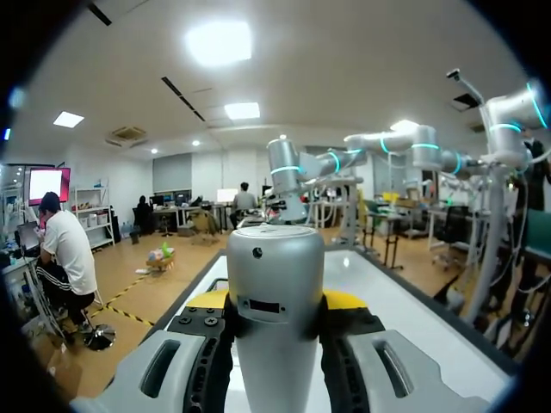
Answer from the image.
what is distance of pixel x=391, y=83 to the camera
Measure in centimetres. 178.3 cm
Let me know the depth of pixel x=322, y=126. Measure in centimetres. 396.1 cm
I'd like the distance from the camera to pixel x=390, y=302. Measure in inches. 13.8 in
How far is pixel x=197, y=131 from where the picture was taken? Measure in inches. 144.4 in
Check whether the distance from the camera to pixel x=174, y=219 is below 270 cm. no
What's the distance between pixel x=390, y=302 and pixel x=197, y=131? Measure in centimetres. 452.5 cm
